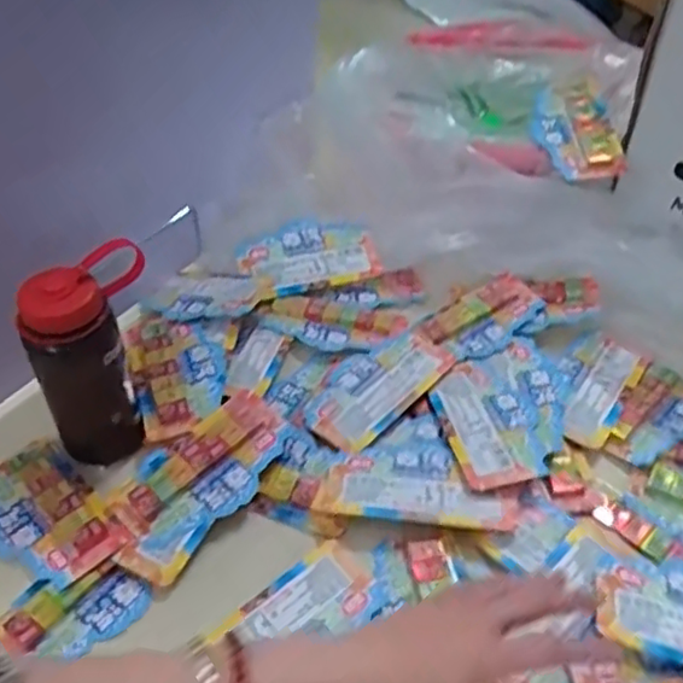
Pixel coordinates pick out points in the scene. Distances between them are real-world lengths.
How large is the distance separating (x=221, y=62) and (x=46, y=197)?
7.06 inches

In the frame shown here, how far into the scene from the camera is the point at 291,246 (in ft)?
2.433

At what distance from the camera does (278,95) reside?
0.702 m

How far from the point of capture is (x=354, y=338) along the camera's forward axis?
690mm

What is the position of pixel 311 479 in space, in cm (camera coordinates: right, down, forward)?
(-2.3, 11.0, 57.0)

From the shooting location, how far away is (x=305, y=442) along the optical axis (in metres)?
0.598

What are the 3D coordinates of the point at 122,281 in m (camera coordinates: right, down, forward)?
(-0.163, -0.044, 0.536)

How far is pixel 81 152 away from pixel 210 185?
209 mm

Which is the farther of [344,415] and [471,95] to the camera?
[471,95]

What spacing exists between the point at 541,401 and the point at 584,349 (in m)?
0.091

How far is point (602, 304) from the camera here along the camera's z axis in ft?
2.300

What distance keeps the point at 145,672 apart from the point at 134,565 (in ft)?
0.601

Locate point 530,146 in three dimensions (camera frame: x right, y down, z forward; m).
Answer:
(0.188, -0.194, 0.724)

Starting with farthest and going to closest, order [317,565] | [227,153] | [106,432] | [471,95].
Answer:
[471,95]
[227,153]
[106,432]
[317,565]

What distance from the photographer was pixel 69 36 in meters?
0.375

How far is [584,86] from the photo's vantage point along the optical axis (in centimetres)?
75.0

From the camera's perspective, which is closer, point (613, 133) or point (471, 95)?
point (613, 133)

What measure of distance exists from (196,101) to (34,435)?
1.072ft

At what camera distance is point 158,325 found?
2.191ft

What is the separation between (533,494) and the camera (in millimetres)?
560

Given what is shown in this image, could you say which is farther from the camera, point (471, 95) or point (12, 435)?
point (471, 95)

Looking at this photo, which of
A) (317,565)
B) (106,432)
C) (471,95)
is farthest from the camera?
(471,95)

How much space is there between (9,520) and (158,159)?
0.319 meters
